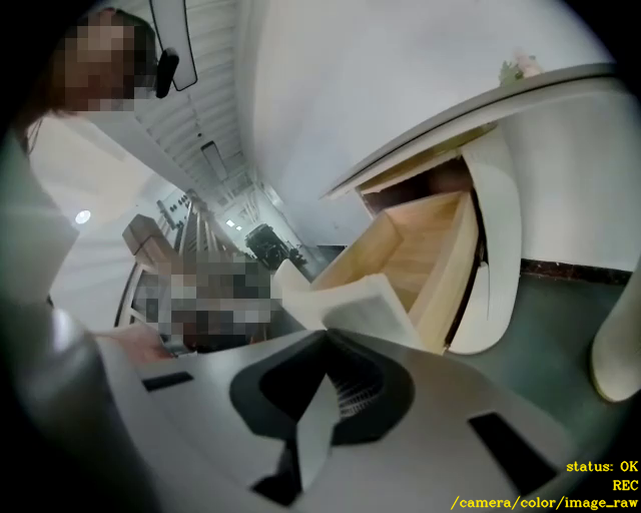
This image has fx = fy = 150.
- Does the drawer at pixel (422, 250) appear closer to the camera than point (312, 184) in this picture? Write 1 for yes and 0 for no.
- 1
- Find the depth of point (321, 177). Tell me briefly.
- Approximately 4.3 ft.
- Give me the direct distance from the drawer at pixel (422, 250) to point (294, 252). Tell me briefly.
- Straight line: 9.8 ft.
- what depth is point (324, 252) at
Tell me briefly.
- Maybe 8.2 ft.
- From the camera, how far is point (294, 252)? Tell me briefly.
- Roughly 10.4 ft.
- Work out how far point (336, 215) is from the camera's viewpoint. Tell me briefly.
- Depth: 5.3 ft.
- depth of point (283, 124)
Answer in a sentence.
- It's roughly 3.6 ft from the lens.
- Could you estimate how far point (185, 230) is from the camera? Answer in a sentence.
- I'd estimate 3.6 ft.
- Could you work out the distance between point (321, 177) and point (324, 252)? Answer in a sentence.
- My estimate is 4.5 ft.
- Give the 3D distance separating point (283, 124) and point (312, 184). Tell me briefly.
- 2.1 ft
